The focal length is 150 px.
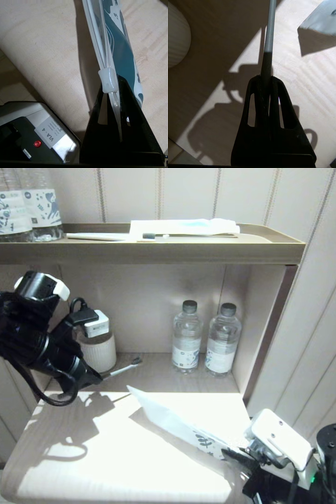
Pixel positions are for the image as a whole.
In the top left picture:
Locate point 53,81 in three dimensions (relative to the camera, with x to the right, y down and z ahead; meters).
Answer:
(-0.034, -0.002, 0.172)

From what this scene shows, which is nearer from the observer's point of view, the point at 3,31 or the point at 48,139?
the point at 3,31

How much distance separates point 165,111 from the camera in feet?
0.521

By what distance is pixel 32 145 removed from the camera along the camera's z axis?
2.061 feet

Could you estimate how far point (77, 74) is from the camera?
0.563 feet

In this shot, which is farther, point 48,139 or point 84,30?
point 48,139

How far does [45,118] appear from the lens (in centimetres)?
66.3

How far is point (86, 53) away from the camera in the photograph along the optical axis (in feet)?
0.595

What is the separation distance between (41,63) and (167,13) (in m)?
0.189

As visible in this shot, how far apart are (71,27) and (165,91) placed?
0.138 m

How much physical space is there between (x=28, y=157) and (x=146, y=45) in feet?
2.053

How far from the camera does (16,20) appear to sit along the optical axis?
0.193 meters

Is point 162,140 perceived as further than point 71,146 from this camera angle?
No

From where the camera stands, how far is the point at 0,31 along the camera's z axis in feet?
0.637

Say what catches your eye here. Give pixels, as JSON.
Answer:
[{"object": "bag", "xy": [120, 51]}]

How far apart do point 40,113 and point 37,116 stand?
0.065 ft

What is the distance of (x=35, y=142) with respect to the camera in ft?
2.067

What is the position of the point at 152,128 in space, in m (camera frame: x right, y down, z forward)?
(0.073, 0.047, 0.153)
